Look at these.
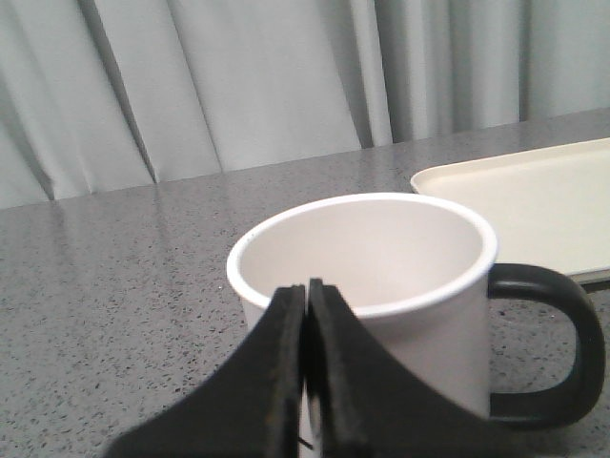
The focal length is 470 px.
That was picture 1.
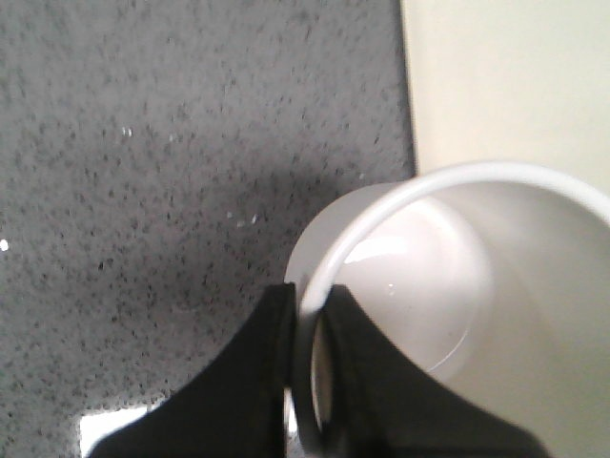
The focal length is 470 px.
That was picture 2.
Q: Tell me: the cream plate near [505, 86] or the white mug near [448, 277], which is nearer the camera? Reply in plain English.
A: Pretty sure it's the white mug.
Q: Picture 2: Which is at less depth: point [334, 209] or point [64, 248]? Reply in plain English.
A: It looks like point [334, 209] is nearer.
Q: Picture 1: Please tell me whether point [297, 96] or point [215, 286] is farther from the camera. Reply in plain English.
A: Point [297, 96] is deeper.
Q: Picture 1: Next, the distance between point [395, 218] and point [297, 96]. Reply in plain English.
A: About 16.8 in apart.
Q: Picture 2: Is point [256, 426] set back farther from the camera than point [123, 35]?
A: No
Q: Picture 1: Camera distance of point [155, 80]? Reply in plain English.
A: I'd estimate 22.5 in.
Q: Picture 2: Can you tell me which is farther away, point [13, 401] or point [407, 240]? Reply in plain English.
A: That's point [13, 401].
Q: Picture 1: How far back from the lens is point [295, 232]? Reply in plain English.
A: 8.1 in from the camera.
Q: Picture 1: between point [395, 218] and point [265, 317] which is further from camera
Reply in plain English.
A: Probably point [395, 218].
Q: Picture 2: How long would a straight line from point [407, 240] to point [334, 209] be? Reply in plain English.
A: It comes to 1.3 in.
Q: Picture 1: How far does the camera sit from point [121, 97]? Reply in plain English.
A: Somewhere near 23.5 in.
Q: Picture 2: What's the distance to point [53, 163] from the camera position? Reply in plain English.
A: Estimated at 10.1 in.
